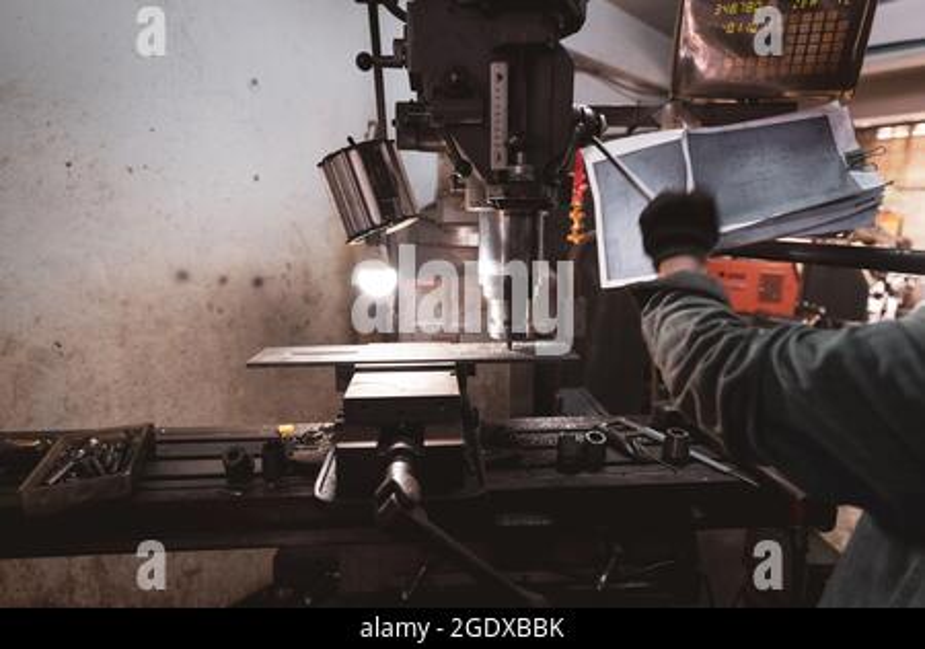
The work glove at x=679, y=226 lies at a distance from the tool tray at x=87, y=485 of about 81.2 cm.
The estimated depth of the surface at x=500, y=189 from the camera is 90.6 cm.
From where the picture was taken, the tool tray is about 86.5 cm away.
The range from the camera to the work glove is 76.7 cm.
